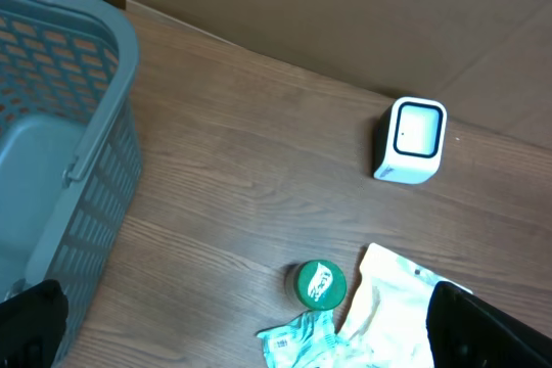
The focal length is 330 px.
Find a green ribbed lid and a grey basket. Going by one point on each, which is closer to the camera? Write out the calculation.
Green ribbed lid: at (320, 281), depth ≈ 43.5 cm
Grey basket: at (25, 167), depth ≈ 52.8 cm
Comparison: 43.5 < 52.8
Answer: green ribbed lid
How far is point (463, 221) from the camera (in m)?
0.561
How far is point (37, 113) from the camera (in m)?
0.544
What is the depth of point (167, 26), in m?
0.654
